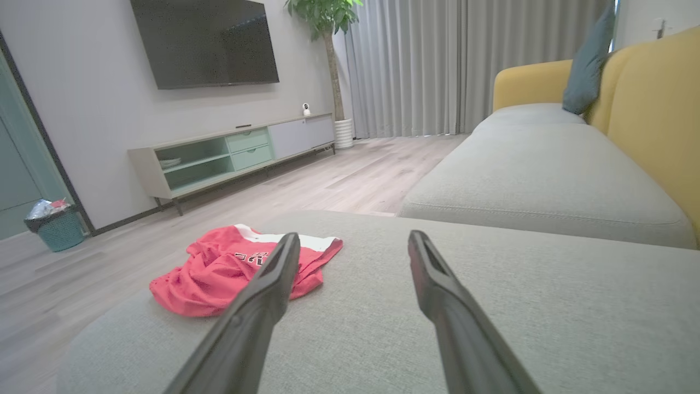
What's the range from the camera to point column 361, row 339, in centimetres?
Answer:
around 25.1 centimetres
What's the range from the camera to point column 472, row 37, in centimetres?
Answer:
around 305.1 centimetres
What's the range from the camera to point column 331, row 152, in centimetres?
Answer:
around 347.6 centimetres
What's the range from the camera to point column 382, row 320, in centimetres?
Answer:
around 26.6 centimetres
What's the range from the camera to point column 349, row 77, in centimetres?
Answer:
around 397.5 centimetres
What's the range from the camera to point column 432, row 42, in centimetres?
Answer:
around 327.4 centimetres
